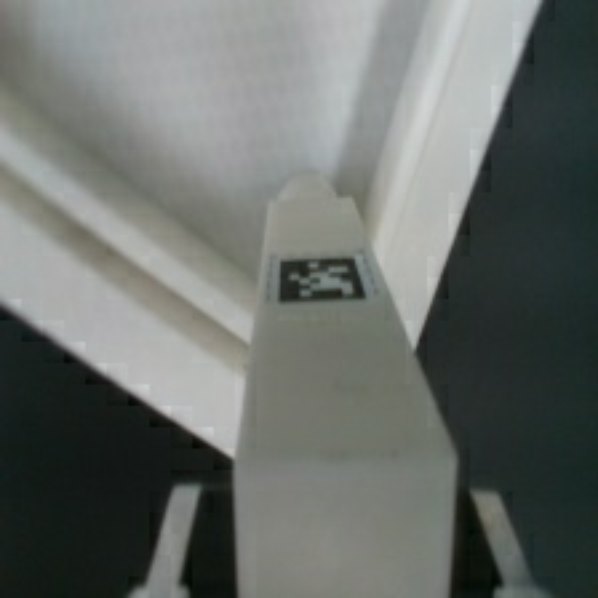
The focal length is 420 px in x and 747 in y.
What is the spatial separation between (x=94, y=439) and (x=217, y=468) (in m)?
0.057

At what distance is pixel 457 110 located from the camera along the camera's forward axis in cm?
15.2

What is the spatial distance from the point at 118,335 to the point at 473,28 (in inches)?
5.63

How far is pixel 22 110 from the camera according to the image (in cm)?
16.2

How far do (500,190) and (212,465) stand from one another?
0.494ft

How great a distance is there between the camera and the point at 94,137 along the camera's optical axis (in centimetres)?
17.2

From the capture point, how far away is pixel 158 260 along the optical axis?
0.161 meters

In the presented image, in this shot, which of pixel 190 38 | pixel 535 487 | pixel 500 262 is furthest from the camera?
pixel 535 487

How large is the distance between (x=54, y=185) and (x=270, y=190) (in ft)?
0.265

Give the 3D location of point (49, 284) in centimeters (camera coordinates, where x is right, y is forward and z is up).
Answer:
(-9.2, 15.4, 0.2)

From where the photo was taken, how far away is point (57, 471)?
0.199 m

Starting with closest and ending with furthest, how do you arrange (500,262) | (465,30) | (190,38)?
(465,30)
(190,38)
(500,262)

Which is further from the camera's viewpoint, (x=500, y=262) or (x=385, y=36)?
(x=500, y=262)

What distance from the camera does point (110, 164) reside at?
0.174 m

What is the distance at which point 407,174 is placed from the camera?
156mm

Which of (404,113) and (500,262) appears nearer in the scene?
(404,113)

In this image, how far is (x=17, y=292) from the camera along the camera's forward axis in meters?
0.153

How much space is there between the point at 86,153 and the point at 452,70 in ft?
0.467

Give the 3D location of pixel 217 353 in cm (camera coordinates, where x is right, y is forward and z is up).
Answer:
(-3.4, 16.5, -1.3)

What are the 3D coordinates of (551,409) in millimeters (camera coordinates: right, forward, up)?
(123, 209, -32)

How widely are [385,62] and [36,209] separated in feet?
0.450

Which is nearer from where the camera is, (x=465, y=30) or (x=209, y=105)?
(x=465, y=30)

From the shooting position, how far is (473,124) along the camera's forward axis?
153 mm
